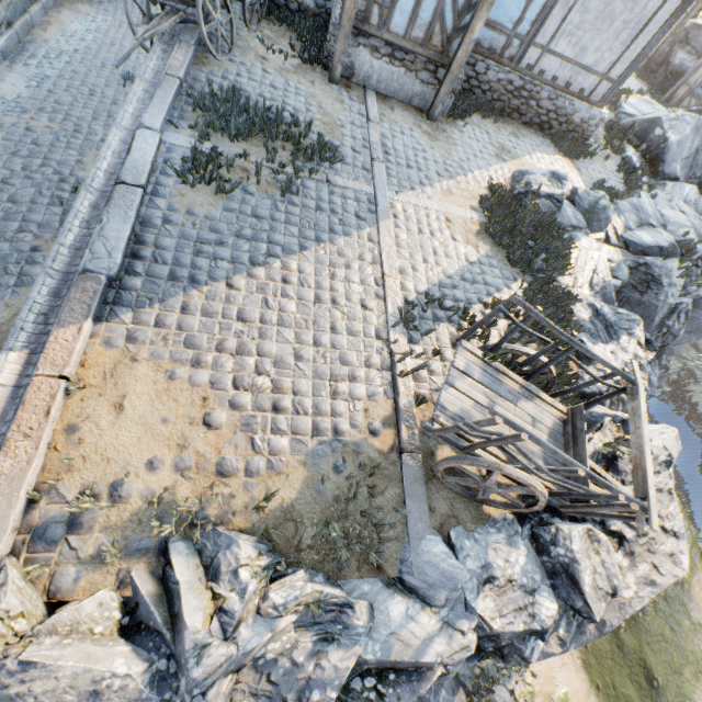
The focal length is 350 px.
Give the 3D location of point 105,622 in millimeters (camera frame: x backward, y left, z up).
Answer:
(-2986, 2086, -2310)

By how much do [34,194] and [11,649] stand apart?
6.64 metres

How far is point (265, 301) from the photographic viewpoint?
500cm

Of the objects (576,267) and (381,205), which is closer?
(381,205)

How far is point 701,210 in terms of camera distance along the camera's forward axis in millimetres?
10773

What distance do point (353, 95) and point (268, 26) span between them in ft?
9.58

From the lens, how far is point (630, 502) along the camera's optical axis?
10.5 feet

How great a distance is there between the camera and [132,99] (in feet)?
19.7

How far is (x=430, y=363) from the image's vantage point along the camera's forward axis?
536 cm

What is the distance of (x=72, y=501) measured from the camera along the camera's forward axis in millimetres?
3203

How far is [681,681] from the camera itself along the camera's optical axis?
42.2 feet

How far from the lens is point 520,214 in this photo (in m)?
7.80

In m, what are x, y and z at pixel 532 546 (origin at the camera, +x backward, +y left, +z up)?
(-4.34, -2.24, -2.42)

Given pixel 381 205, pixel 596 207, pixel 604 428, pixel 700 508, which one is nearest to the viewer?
pixel 604 428

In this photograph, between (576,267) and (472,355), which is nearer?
(472,355)

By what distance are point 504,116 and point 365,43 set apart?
4.92 meters

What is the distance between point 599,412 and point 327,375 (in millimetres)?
4386

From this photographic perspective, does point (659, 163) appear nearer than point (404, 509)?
No

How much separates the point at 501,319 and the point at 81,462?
6.30 metres

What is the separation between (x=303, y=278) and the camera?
17.7 feet

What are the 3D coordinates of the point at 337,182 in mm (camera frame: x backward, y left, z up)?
(-6711, 262, 3219)

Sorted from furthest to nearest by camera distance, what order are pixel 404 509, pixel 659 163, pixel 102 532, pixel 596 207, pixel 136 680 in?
pixel 659 163 → pixel 596 207 → pixel 404 509 → pixel 102 532 → pixel 136 680

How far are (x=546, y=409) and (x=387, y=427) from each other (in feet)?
6.90
